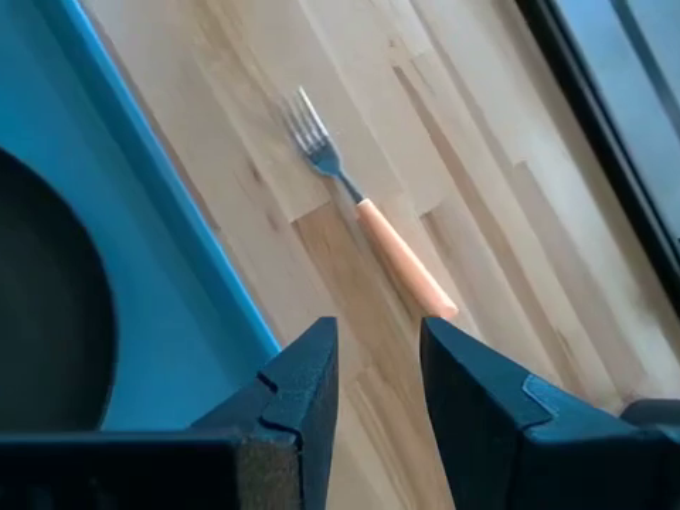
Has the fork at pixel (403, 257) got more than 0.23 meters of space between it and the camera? yep
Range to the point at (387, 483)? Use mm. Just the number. 335
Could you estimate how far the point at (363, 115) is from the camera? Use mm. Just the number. 355
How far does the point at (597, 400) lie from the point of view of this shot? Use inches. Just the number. 15.5
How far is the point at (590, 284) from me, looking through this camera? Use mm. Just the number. 402
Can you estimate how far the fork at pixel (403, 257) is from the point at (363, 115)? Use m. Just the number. 0.113
